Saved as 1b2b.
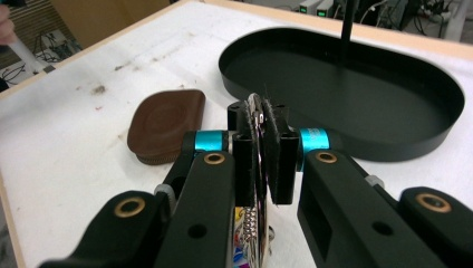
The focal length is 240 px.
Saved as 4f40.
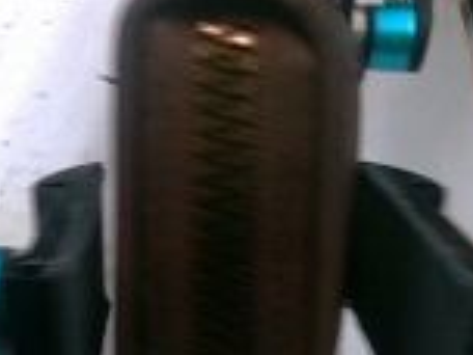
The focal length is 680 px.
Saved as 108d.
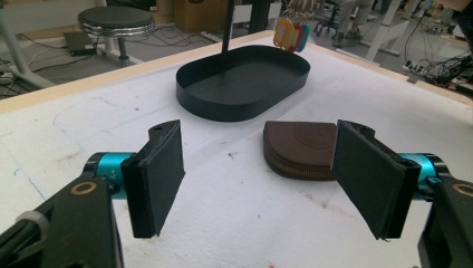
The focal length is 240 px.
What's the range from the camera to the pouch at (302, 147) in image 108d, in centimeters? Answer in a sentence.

The camera sees the pouch at (302, 147) in image 108d at a depth of 28.0 centimeters.

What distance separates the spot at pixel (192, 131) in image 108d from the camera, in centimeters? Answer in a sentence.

The camera sees the spot at pixel (192, 131) in image 108d at a depth of 32.3 centimeters.

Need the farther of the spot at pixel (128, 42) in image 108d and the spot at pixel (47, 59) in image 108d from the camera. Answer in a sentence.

Of the spot at pixel (128, 42) in image 108d and the spot at pixel (47, 59) in image 108d, the one farther from the camera is the spot at pixel (128, 42) in image 108d.

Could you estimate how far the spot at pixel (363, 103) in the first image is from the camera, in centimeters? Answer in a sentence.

The distance between the lens and the spot at pixel (363, 103) in the first image is 28.4 centimeters.

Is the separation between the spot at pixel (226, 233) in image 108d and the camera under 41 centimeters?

Yes.

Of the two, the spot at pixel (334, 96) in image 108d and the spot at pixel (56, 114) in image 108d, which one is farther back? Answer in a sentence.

Of the spot at pixel (334, 96) in image 108d and the spot at pixel (56, 114) in image 108d, the one farther from the camera is the spot at pixel (334, 96) in image 108d.

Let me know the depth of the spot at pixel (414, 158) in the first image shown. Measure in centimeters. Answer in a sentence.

The scene depth at the spot at pixel (414, 158) in the first image shown is 22.4 centimeters.

